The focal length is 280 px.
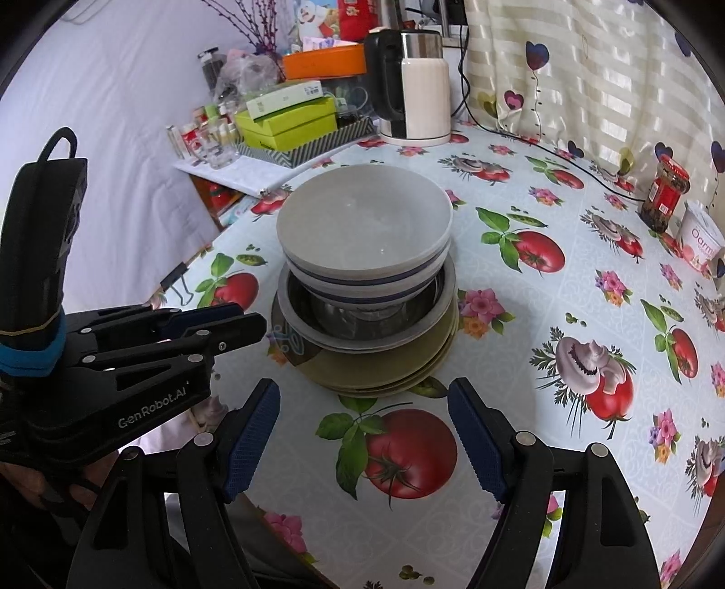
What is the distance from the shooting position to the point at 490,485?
66 millimetres

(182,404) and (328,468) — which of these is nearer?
(182,404)

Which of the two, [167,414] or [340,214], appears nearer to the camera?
[167,414]

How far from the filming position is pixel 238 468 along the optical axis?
0.224ft

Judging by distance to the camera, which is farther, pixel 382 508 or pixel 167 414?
pixel 382 508

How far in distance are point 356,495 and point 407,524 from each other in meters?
0.04

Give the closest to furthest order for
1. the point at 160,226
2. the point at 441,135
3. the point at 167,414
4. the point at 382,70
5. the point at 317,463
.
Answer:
the point at 167,414 → the point at 317,463 → the point at 382,70 → the point at 441,135 → the point at 160,226

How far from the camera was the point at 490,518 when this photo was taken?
0.14 meters

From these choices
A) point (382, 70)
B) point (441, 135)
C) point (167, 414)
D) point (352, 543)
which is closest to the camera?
point (167, 414)

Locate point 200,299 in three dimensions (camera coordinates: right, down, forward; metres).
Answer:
(-0.197, -0.011, 0.301)

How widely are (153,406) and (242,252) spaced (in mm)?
298

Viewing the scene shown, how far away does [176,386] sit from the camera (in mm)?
85

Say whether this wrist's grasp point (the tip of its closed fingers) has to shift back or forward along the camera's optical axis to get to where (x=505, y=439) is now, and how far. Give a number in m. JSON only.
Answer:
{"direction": "back", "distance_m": 0.057}

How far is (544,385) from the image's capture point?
0.603ft

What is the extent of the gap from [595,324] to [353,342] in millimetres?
237

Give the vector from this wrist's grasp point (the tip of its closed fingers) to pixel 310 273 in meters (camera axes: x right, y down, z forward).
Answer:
(-0.028, -0.055, 0.018)

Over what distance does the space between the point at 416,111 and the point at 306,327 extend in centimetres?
44.2

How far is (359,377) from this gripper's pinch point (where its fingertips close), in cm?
5.4

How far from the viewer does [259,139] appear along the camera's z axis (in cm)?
50.4

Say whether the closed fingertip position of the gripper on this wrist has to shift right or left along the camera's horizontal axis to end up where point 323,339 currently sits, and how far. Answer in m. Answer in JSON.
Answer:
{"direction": "left", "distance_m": 0.025}

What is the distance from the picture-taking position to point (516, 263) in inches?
10.22

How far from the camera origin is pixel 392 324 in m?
0.19

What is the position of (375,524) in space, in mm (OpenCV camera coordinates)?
(9, 148, 148)

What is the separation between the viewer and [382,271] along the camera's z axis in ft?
0.45

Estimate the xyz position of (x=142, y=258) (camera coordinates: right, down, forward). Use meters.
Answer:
(-0.883, -0.201, 0.853)

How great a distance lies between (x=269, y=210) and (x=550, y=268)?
384 mm

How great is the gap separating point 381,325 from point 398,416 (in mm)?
70
